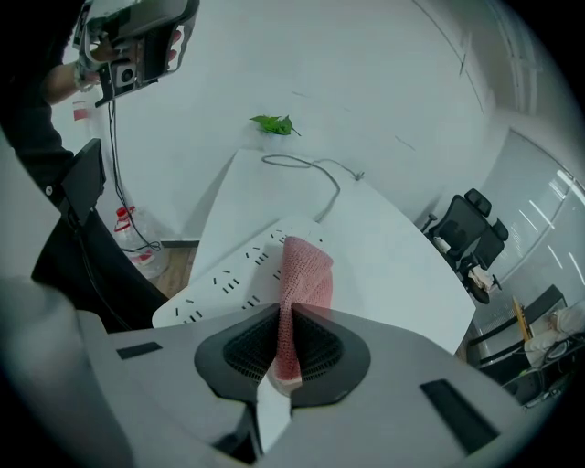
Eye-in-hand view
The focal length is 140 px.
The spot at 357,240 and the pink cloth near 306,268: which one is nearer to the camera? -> The pink cloth near 306,268, I think.
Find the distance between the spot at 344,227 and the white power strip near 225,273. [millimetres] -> My estimate is 237 mm.
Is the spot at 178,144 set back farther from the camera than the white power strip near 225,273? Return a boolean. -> True
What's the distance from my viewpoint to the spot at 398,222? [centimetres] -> Estimated at 36.6 cm.
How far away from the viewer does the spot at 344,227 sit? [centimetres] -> Approximately 27.6 cm.
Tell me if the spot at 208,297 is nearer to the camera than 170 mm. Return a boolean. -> True
